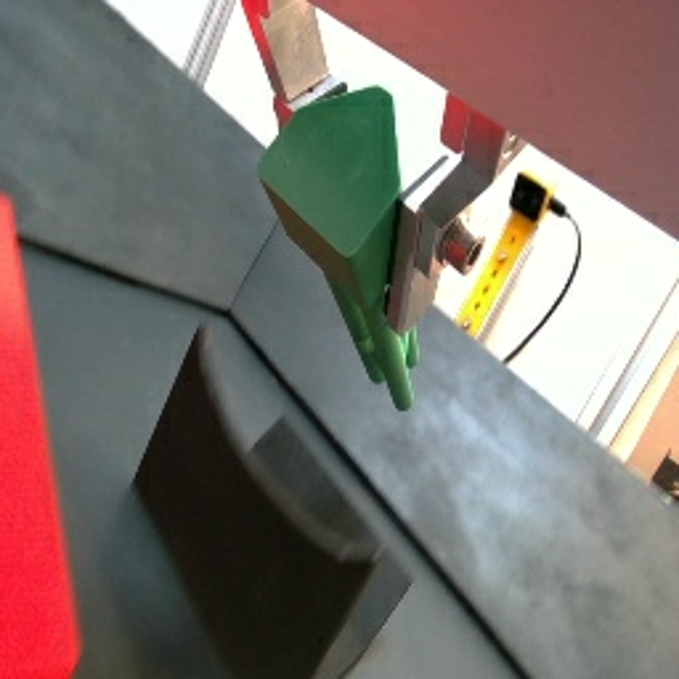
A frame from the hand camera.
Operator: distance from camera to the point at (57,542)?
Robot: Approximately 10.6 centimeters
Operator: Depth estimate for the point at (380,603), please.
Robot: Approximately 23.2 centimeters
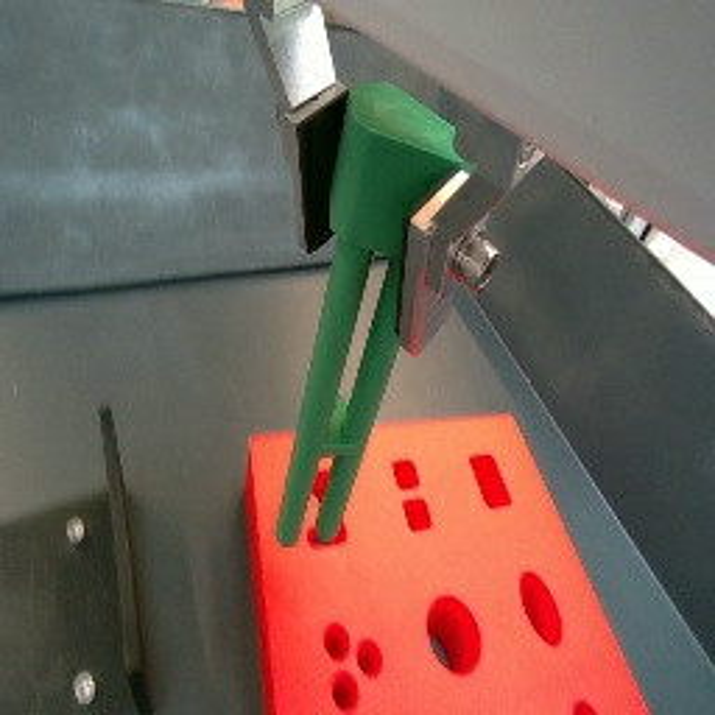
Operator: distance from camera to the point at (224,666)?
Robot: Approximately 27.4 centimeters
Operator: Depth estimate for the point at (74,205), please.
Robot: Approximately 39.4 centimeters
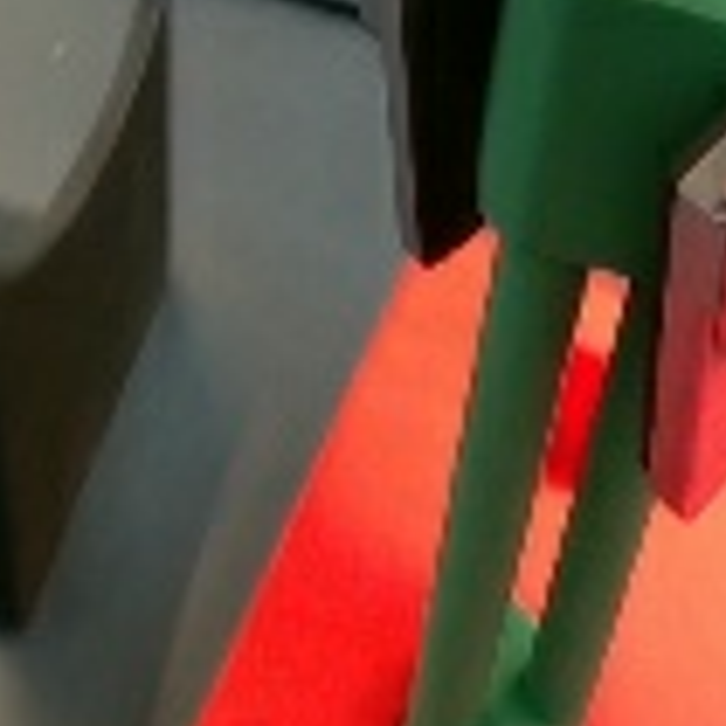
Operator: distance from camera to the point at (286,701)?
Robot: Approximately 18.9 centimeters
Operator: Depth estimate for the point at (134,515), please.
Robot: Approximately 28.4 centimeters
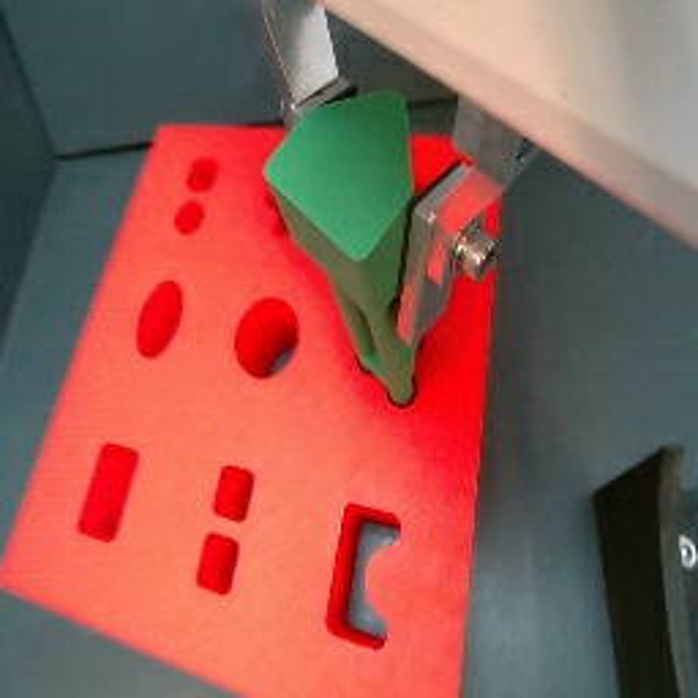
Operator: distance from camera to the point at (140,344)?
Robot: Approximately 24.8 centimeters
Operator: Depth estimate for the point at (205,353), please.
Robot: Approximately 23.4 centimeters
